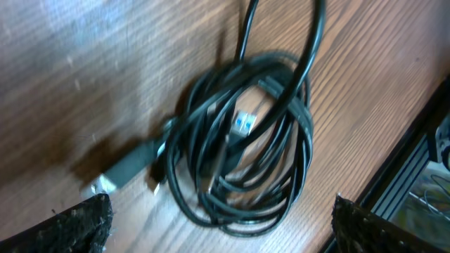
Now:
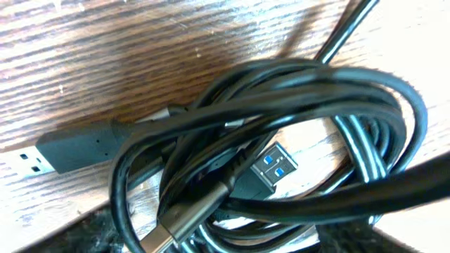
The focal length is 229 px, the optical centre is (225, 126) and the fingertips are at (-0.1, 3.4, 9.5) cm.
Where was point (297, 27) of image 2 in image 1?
[219, 42]
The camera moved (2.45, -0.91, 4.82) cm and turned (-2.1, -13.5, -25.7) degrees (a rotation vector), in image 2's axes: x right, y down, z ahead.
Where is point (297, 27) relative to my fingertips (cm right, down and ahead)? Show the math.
In image 1: (219, 42)
Lens distortion: small
Without the rotation = (219, 42) rotated by (2.1, 13.5, 25.7) degrees = (314, 47)
Parallax in y = 47 - 27 = 20 px
Pixels from centre = 47 - 126 = -79 px
Depth = (focal length * move down - pixels from centre * move ahead) / parallax = (229 * (-0.91) - (-79) * 4.82) / 20 = (-208.39 - (-380.78)) / 20 = 172.39 / 20 = 8.6 cm
Right of the camera = (x - centre x) * depth / focal length = (297 - 225) * 8.6 / 229 = 2.7 cm
Down from the camera = (y - centre y) * depth / focal length = (27 - 126) * 8.6 / 229 = -3.7 cm
From the fingertips = (right, down, depth) - fingertips = (2.7, -3.7, 8.6) - (-0.1, 3.4, 9.5) = (2.8, -7.1, -0.9) cm
Would closing now pinch that exact spot? no
